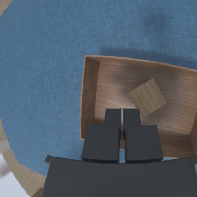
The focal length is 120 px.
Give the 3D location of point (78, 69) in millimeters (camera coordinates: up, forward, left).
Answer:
(58, 226, 42)

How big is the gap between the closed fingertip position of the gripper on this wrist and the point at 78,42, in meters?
0.180

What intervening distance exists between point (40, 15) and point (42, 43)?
10.2 cm

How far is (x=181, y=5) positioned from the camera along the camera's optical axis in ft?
0.410

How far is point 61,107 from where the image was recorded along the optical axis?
25.9cm

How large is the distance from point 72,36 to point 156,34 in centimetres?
16.8

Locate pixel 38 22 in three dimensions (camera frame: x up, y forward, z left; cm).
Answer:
(21.4, 25.6, 18.4)

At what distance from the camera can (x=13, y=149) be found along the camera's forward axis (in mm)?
459

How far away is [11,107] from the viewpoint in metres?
0.368

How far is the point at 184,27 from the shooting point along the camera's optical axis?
13.6cm

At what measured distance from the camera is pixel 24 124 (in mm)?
346

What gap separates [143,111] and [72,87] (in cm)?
15.1

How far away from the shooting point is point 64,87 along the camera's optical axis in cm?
24.6

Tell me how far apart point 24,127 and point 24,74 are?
0.182m

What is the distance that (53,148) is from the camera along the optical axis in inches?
11.97

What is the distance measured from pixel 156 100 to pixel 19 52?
1.344 ft

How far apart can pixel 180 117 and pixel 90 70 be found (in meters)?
0.174

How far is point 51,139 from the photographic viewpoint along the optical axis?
0.297 metres

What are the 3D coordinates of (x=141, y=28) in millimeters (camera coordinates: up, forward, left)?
(125, 167, -71)
